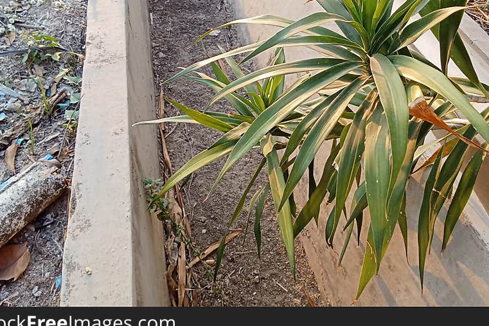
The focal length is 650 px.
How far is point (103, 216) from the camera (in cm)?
113.4
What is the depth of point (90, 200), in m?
1.150
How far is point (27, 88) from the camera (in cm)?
142.9
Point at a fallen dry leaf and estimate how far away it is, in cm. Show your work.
Pixel: (214, 247)
Opposite edges: (189, 265), (243, 228)
Size in the image = √((243 − 189)² + (265 − 228)²) = 65 px
Real size ≈ 16.5 cm
Depth = focal length × real size ÷ size in the image = 650 × 16.5 ÷ 65 = 165.0 cm
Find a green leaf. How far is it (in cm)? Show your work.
Pixel: (376, 177)
Opposite edges: (376, 271), (378, 107)
Size in the image = √((378 − 376)² + (271 − 107)²) = 164 px
Real size ≈ 23.3 cm
Depth = focal length × real size ÷ size in the image = 650 × 23.3 ÷ 164 = 92.3 cm
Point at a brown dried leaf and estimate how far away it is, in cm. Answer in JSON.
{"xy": [436, 120], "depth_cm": 94.3}
